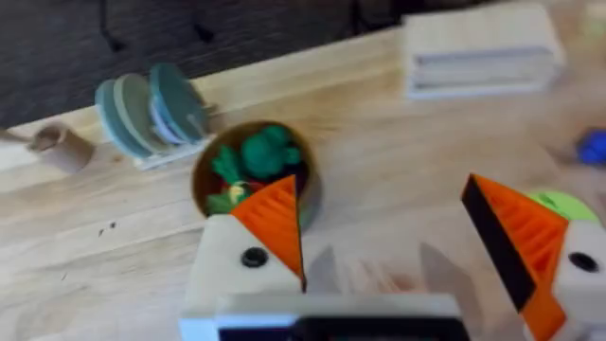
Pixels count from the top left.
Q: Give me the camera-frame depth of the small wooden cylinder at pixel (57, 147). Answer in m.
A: 0.497 m
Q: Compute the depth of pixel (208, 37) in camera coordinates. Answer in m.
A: 1.942 m
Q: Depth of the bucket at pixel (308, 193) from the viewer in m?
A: 0.364 m
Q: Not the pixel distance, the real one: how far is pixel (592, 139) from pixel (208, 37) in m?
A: 1.909 m
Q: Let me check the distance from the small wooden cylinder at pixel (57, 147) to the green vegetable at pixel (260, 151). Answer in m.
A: 0.329 m
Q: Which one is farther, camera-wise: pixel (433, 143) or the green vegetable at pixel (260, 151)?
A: pixel (433, 143)
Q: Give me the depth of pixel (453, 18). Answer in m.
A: 0.483 m
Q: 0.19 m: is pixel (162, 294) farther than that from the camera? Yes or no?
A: yes
